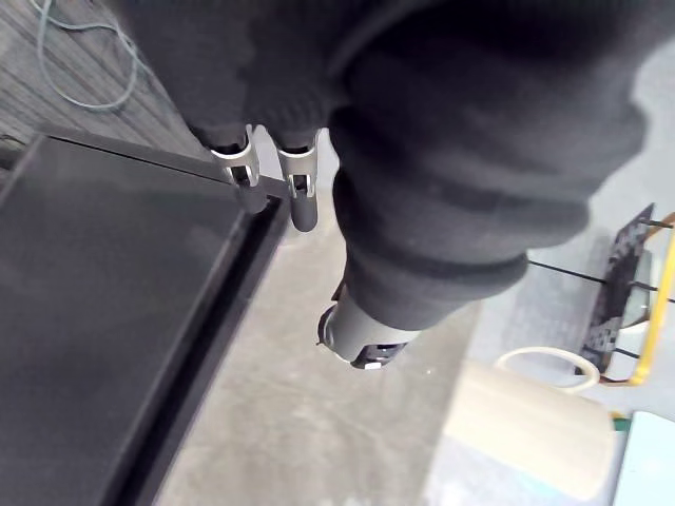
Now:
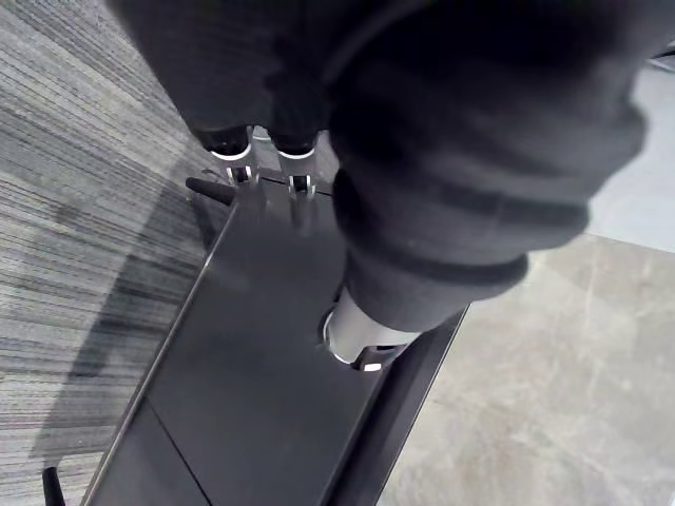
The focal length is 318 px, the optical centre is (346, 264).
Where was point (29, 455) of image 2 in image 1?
out of view
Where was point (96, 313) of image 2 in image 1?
out of view
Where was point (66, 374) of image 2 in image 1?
out of view
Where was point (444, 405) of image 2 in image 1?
[231, 390]
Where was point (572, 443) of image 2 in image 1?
[347, 410]
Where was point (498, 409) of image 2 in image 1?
[283, 385]
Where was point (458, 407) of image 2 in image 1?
[243, 390]
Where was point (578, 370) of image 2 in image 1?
hidden
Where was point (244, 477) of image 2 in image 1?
out of view
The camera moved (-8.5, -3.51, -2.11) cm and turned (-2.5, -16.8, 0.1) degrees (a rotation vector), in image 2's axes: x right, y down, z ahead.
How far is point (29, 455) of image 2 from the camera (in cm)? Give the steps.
In image 1: out of view, so can't triangulate
Estimated depth ≈ 60.7 cm
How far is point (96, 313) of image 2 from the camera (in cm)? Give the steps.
In image 1: out of view, so can't triangulate
Estimated depth ≈ 61.4 cm
